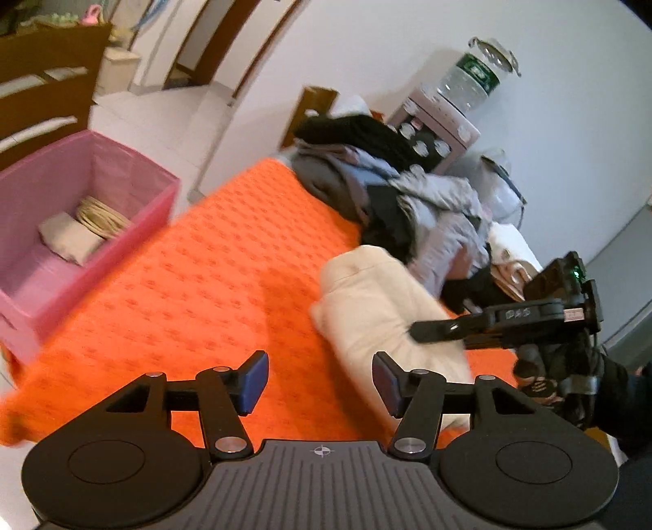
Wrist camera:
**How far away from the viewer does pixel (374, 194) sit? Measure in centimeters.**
about 49.1 centimeters

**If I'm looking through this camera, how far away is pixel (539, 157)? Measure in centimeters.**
about 95.9 centimeters

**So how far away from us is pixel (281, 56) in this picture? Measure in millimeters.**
about 982 millimeters

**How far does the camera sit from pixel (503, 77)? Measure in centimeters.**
about 74.2 centimeters

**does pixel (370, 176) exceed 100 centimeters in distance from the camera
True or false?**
false

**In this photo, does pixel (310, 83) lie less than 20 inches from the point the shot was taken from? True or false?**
false

